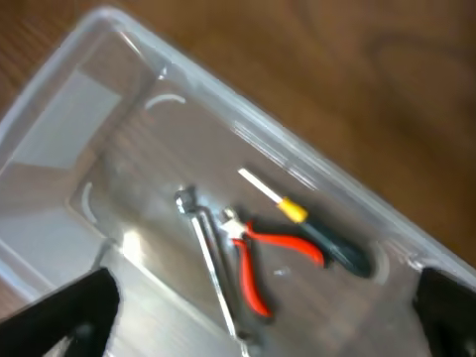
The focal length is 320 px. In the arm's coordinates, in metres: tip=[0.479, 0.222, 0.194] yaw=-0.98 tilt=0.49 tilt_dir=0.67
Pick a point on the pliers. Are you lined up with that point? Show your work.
Pliers: at (239, 229)
Where the gripper would land: (273, 229)
Error right in the picture ≈ -0.032 m
Error up in the picture ≈ 0.000 m
Picture right, in the arm's axes = (cos(yaw), sin(yaw)) = (cos(-0.98), sin(-0.98)) = (0.557, -0.830)
Picture up, in the arm's axes = (-sin(yaw), cos(yaw)) = (0.830, 0.557)
Move = error right × picture right + error up × picture up = -0.032 × (0.557, -0.830) + 0.000 × (0.830, 0.557) = (-0.018, 0.027) m
Goal = tip + move = (0.479, 0.222) + (-0.018, 0.027) = (0.461, 0.249) m
Length of the move = √((-0.018)² + 0.027²) = 0.032 m
Lined up (within 0.02 m)? 0.032 ≥ 0.02, so no
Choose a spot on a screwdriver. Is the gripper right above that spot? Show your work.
Screwdriver: at (342, 251)
Where the gripper would land: (273, 229)
Error right in the picture ≈ 0.060 m
Error up in the picture ≈ -0.018 m
Picture right, in the arm's axes = (cos(yaw), sin(yaw)) = (cos(-0.98), sin(-0.98)) = (0.557, -0.830)
Picture up, in the arm's axes = (-sin(yaw), cos(yaw)) = (0.830, 0.557)
Move = error right × picture right + error up × picture up = 0.060 × (0.557, -0.830) + (-0.018) × (0.830, 0.557) = (0.018, -0.060) m
Goal = tip + move = (0.479, 0.222) + (0.018, -0.060) = (0.497, 0.162) m
Length of the move = √(0.018² + (-0.060)²) = 0.063 m
Lined up (within 0.02 m)? 0.063 ≥ 0.02, so no
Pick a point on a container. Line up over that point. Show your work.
Container: at (124, 128)
Where the gripper would land: (273, 229)
Error right in the picture ≈ -0.142 m
Error up in the picture ≈ 0.093 m
Picture right, in the arm's axes = (cos(yaw), sin(yaw)) = (cos(-0.98), sin(-0.98)) = (0.557, -0.830)
Picture up, in the arm's axes = (-sin(yaw), cos(yaw)) = (0.830, 0.557)
Move = error right × picture right + error up × picture up = -0.142 × (0.557, -0.830) + 0.093 × (0.830, 0.557) = (-0.002, 0.170) m
Goal = tip + move = (0.479, 0.222) + (-0.002, 0.170) = (0.477, 0.392) m
Length of the move = √((-0.002)² + 0.170²) = 0.170 m
Lined up to begin with (within 0.02 m)? 0.170 ≥ 0.02, so no
